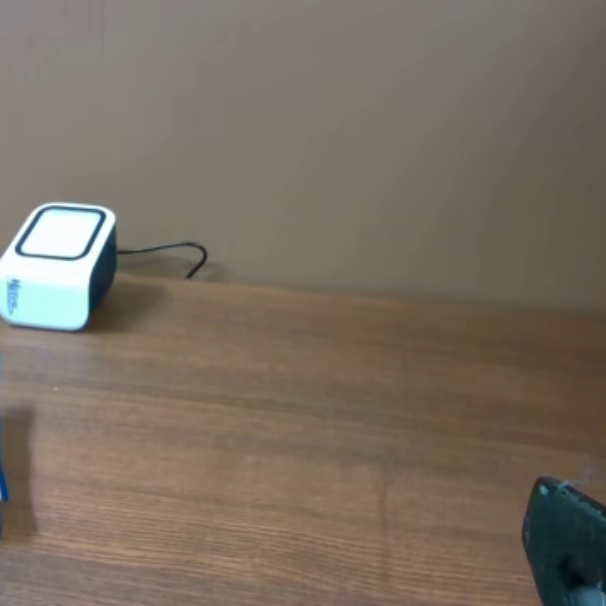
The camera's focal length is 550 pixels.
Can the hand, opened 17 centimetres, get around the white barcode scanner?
yes

